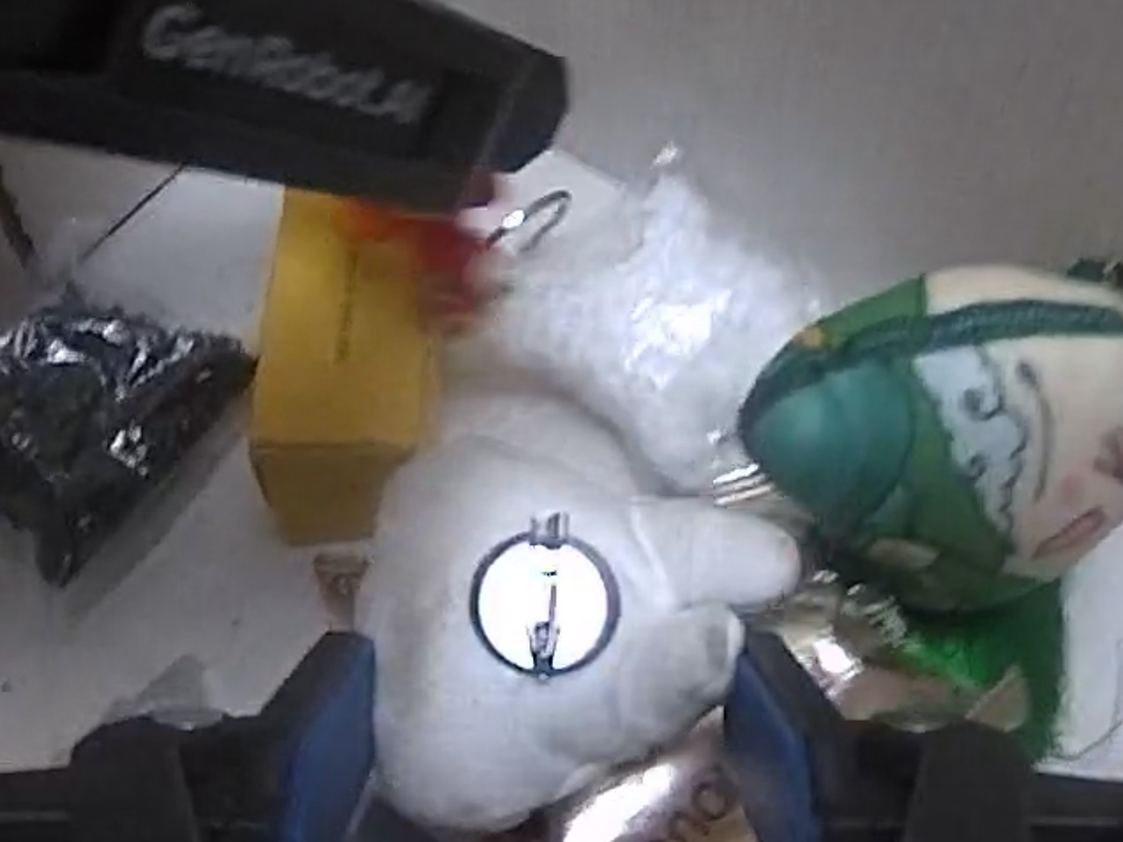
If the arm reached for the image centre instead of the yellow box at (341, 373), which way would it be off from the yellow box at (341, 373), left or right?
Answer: right
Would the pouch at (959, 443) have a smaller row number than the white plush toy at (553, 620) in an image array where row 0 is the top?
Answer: yes
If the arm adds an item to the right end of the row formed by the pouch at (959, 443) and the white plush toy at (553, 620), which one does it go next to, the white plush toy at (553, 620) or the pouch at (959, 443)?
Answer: the pouch
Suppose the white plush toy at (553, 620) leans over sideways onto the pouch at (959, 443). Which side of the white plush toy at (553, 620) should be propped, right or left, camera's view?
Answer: right
